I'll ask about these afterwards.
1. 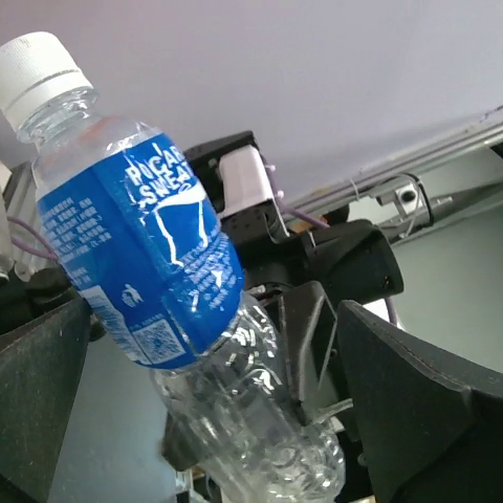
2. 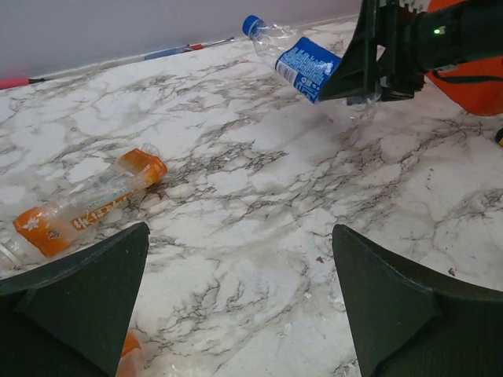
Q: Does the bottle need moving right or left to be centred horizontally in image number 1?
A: right
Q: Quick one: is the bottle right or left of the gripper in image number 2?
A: left
